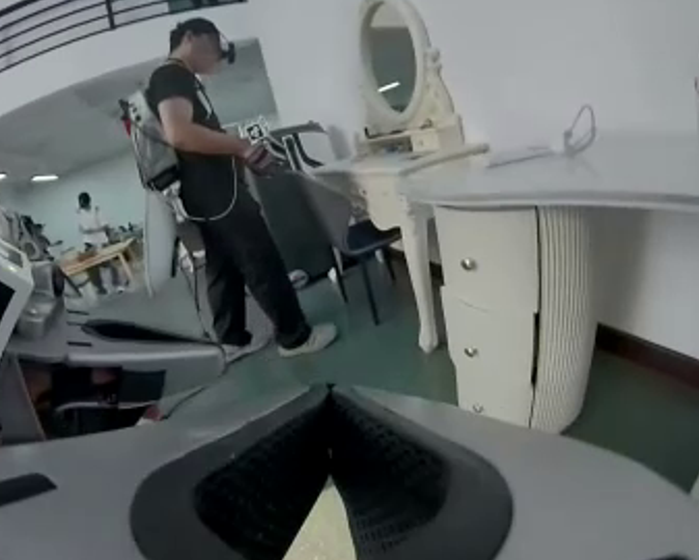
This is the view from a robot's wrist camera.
**Question:** Nearer to camera: pixel <563, 77>, or pixel <59, 198>?
a: pixel <563, 77>
b: pixel <59, 198>
**Answer:** a

**Question:** Depth estimate for pixel <115, 156>, please.
a: 6 ft
b: 11 ft
c: 15 ft
d: 8 ft
**Answer:** c

**Question:** Is pixel <376, 260> more in the foreground than pixel <434, 108>?
a: No
b: Yes
**Answer:** a

**Question:** From this vantage point, how far off is pixel <77, 42>?
a: 3 ft
b: 2 ft
c: 7 ft
**Answer:** c

**Question:** Say the depth of pixel <90, 252>.
a: 6 ft
b: 12 ft
**Answer:** b

